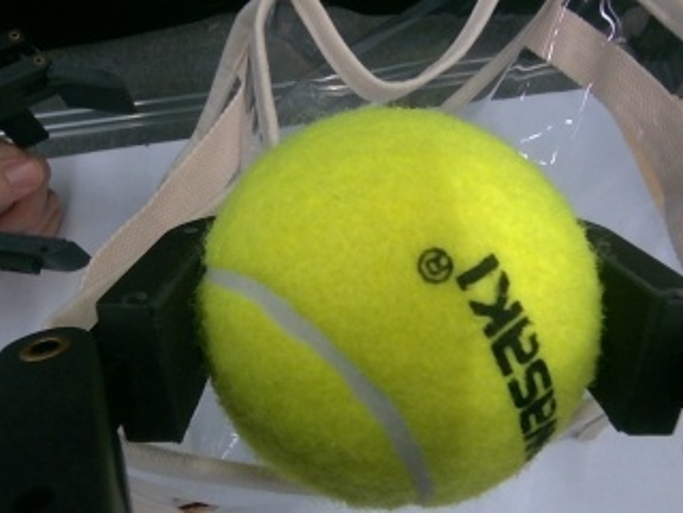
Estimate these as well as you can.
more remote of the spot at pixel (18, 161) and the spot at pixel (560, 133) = spot at pixel (560, 133)
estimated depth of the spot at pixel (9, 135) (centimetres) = 26.3
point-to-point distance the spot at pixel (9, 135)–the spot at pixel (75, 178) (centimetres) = 8.6
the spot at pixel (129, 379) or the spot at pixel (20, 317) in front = spot at pixel (129, 379)
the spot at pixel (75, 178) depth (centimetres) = 34.8
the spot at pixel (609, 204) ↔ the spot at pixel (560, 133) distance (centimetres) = 7.0
